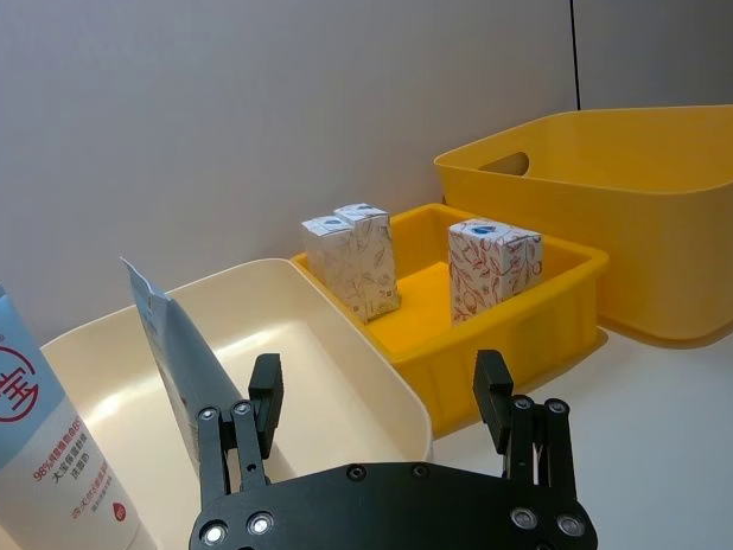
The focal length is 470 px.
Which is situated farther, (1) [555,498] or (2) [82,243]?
(2) [82,243]

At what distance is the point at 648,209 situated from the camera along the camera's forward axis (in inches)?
11.26

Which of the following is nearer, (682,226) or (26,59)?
(682,226)

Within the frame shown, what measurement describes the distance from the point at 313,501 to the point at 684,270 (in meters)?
0.285

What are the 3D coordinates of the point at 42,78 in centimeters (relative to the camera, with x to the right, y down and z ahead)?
(-25.9, -15.7, 36.8)

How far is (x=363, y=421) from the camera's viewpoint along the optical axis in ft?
1.088

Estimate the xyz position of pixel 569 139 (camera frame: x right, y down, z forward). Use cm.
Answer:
(24.1, -16.1, 55.5)

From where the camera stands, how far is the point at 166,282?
450 mm

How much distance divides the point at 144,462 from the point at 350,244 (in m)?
0.240

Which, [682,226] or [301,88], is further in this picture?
[301,88]

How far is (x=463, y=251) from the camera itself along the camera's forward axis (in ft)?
1.095

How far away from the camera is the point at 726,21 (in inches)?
24.47

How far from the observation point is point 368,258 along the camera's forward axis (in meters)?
0.430

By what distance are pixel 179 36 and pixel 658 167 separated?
47.6cm

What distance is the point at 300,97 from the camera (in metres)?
0.450

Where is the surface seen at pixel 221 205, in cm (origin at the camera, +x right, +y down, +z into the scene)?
(-14.0, -6.7, 45.0)

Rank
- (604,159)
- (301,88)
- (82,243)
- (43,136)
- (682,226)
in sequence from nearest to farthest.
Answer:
(682,226) → (43,136) → (82,243) → (301,88) → (604,159)

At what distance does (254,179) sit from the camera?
1.494 feet

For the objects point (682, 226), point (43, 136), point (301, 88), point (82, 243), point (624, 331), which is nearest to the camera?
point (682, 226)

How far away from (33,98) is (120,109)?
6.2 cm

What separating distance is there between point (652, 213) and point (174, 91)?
38.5 centimetres

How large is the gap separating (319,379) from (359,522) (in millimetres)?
287

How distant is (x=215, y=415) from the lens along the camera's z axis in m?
0.153
